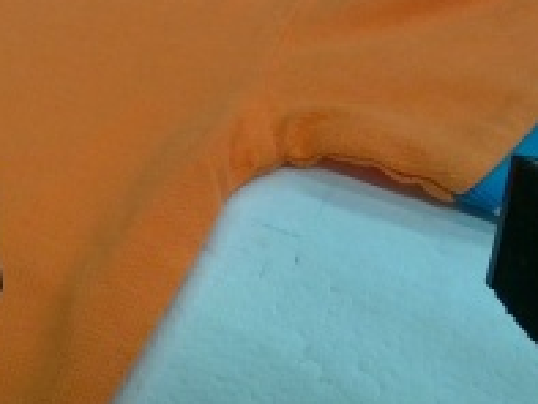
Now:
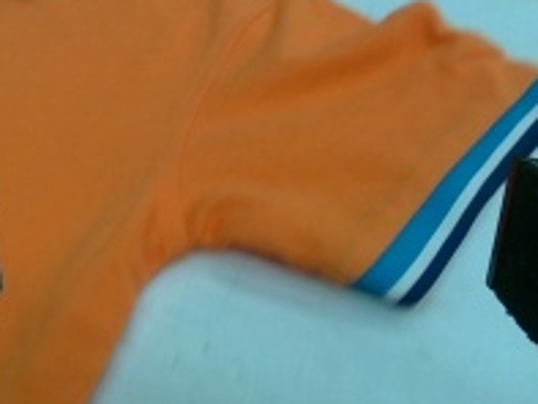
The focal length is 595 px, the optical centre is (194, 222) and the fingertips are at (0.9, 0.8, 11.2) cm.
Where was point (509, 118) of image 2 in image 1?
out of view
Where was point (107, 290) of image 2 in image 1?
[190, 198]
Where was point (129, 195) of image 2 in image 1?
[214, 107]
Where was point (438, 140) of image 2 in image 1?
out of view
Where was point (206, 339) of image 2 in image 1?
[297, 249]
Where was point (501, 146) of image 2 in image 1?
out of view
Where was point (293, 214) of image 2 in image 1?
[393, 127]
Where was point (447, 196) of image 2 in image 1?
out of view
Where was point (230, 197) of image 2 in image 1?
[323, 110]
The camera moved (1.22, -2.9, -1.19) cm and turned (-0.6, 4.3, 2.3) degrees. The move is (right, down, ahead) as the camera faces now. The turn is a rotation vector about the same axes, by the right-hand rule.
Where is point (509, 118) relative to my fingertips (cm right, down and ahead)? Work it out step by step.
In image 1: out of view, so can't triangulate
Depth: about 22.3 cm
Right of the camera = (x - centre x) * depth / focal length = (509 - 194) * 22.3 / 595 = 11.8 cm
Down from the camera = (y - centre y) * depth / focal length = (118 - 222) * 22.3 / 595 = -3.9 cm
From the fingertips = (right, down, depth) - fingertips = (11.8, -3.9, 22.3) - (0.9, 0.8, 11.2) = (10.9, -4.7, 11.1) cm
Between the fingers? no
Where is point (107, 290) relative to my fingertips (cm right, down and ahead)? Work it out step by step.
In image 1: (190, 198)
Lens distortion: small
With the camera's turn undone = (190, 198) rotated by (0.6, -4.3, -2.3) degrees = (144, 193)
Parallax in y = 193 - 290 = -97 px
Pixels from centre = 193 - 222 = -29 px
Depth = (focal length * move down - pixels from centre * move ahead) / parallax = (595 * (-2.9) - (-29) * (-1.19)) / (-97) = (-1725.5 - 34.51) / (-97) = -1760.01 / (-97) = 18.1 cm
Right of the camera = (x - centre x) * depth / focal length = (107 - 194) * 18.1 / 595 = -2.6 cm
Down from the camera = (y - centre y) * depth / focal length = (290 - 222) * 18.1 / 595 = 2.1 cm
From the fingertips = (right, down, depth) - fingertips = (-2.6, 2.1, 18.1) - (0.9, 0.8, 11.2) = (-3.5, 1.3, 6.9) cm
Between the fingers? no
